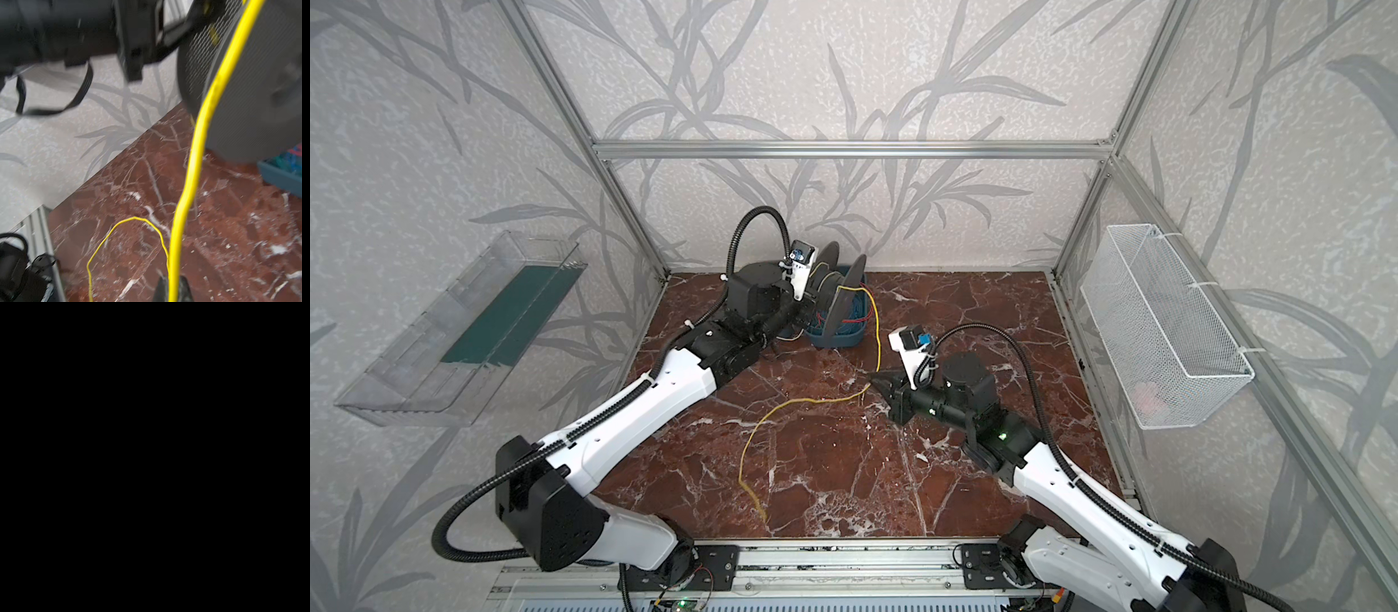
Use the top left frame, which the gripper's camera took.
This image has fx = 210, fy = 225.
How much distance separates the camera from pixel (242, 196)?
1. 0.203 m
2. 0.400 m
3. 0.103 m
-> 2. 0.400 m
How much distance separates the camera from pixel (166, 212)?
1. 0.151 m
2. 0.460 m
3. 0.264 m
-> 2. 0.460 m
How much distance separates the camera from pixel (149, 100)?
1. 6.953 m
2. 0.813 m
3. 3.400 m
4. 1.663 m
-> 2. 0.813 m
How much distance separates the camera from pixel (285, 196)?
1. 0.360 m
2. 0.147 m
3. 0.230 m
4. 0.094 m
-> 1. 0.360 m
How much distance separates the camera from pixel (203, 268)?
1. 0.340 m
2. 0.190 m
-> 1. 0.340 m
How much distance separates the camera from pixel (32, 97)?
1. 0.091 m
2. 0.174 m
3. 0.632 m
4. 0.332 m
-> 3. 0.632 m
